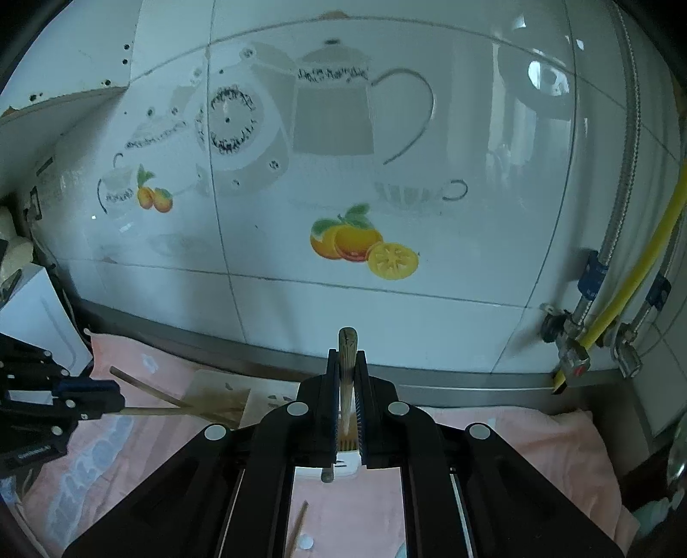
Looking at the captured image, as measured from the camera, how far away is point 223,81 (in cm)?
16.1

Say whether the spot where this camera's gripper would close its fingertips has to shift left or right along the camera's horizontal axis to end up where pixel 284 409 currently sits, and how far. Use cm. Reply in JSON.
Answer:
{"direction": "left", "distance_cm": 2.0}

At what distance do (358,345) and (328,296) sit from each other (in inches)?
2.96

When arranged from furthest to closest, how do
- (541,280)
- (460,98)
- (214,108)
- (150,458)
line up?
(150,458) → (541,280) → (214,108) → (460,98)

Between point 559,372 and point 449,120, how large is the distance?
0.359 m

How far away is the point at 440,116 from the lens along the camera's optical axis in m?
0.161

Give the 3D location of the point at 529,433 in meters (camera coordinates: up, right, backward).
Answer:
(-0.213, 0.281, -0.281)

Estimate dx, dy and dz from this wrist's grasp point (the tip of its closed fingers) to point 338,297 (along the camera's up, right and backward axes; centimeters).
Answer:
(3.1, -0.5, -14.3)

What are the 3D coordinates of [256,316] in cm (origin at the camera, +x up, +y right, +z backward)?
(-3.0, -10.5, -30.9)

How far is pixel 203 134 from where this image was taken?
19.2 centimetres

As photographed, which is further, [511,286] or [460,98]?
[511,286]

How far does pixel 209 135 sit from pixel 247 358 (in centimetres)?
27.1

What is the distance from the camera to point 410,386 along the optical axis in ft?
0.995

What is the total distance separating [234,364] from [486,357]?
331 mm

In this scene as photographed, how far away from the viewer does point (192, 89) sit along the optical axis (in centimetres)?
16.4

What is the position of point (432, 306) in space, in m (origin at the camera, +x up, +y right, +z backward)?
(-0.015, 0.091, -0.260)

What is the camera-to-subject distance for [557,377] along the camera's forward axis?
0.275 metres

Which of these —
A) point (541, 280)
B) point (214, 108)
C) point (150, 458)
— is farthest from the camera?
point (150, 458)

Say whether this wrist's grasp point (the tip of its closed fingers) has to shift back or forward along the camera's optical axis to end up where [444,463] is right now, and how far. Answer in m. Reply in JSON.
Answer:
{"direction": "back", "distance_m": 0.075}

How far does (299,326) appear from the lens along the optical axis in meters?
0.306

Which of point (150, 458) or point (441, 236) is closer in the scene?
point (441, 236)

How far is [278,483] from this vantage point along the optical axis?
0.048 m

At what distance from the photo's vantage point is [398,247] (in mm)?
231

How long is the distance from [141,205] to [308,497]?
1.393ft

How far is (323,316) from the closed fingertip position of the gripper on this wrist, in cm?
16.4

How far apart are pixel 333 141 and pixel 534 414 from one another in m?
0.429
